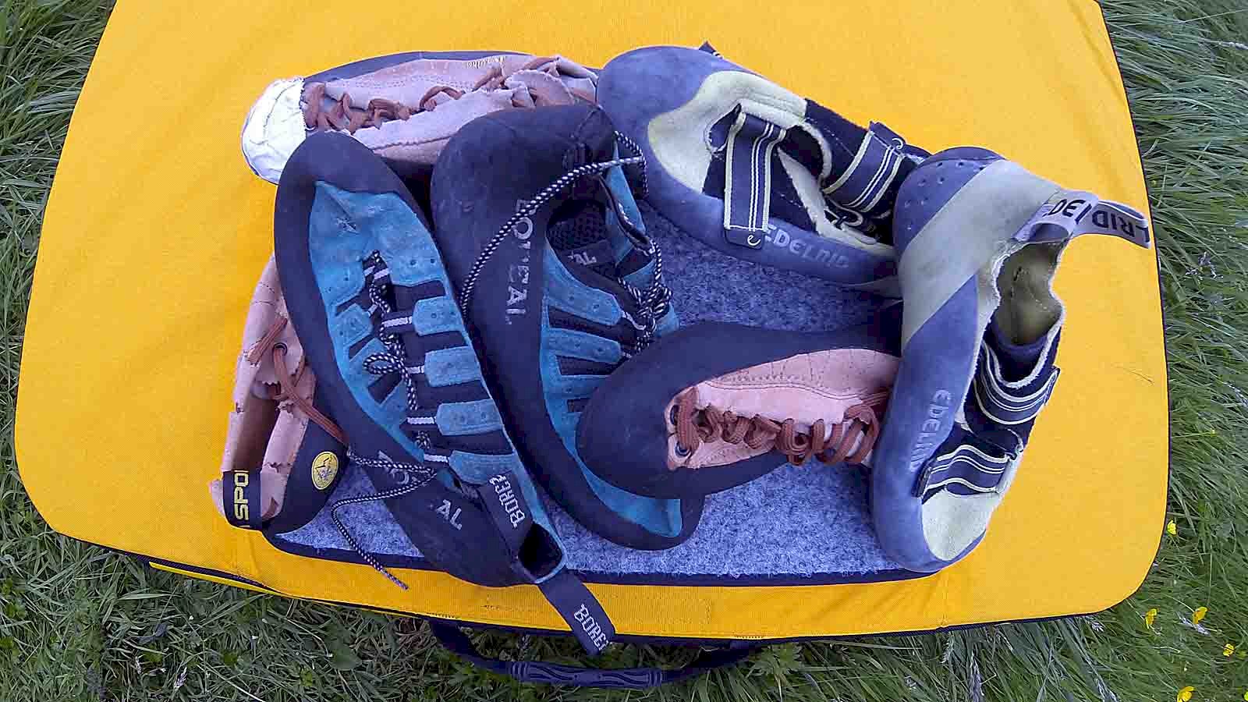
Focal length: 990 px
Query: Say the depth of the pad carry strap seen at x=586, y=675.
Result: Maybe 0.590 m.
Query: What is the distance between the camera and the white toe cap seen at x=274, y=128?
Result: Its depth is about 0.548 m.
